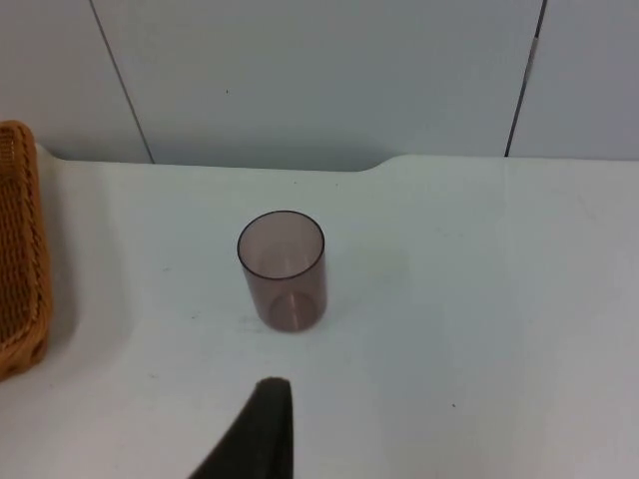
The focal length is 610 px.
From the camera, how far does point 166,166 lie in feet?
2.272

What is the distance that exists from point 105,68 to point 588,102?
1.578 ft

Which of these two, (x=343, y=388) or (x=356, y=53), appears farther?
(x=356, y=53)

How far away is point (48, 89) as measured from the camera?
657 millimetres

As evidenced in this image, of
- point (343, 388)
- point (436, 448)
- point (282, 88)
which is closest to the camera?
point (436, 448)

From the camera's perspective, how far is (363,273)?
0.577 m

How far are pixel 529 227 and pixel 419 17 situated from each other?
0.225 m

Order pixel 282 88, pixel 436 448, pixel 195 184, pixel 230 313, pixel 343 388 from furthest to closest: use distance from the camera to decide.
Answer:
1. pixel 195 184
2. pixel 282 88
3. pixel 230 313
4. pixel 343 388
5. pixel 436 448

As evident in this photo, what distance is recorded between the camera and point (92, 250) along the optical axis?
24.34 inches

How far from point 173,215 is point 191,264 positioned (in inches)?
2.90

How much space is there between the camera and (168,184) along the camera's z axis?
2.208 feet

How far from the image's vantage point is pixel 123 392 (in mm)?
516

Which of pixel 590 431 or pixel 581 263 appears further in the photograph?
pixel 581 263

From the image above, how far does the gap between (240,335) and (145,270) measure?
12.6 centimetres

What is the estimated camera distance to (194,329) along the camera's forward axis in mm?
551

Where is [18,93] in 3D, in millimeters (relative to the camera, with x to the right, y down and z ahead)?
(-325, -178, 666)

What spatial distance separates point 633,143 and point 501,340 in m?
0.273

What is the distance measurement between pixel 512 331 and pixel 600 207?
0.181m

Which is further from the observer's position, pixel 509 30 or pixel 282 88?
pixel 282 88

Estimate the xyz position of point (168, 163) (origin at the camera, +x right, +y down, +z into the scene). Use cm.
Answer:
(-17.9, -11.2, 72.9)

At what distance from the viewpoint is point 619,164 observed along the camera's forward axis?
64.6 cm

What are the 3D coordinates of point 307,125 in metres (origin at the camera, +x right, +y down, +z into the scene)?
(-0.012, -0.143, 0.658)

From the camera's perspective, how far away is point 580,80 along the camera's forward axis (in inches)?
22.62
